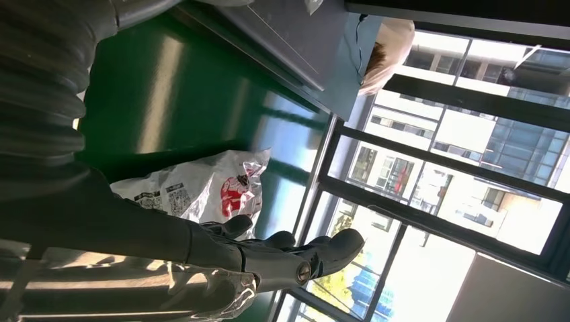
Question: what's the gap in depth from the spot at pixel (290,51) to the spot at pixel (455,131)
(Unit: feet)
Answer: 9.1 feet.

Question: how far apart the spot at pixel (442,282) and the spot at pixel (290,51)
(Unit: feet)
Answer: 11.3 feet.

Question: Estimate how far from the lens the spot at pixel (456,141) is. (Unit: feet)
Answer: 10.4 feet.

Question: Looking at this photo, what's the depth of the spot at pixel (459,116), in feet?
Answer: 10.4 feet.

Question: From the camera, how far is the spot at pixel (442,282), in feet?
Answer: 10.0 feet.

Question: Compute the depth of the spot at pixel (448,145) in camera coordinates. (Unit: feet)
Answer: 10.5 feet.

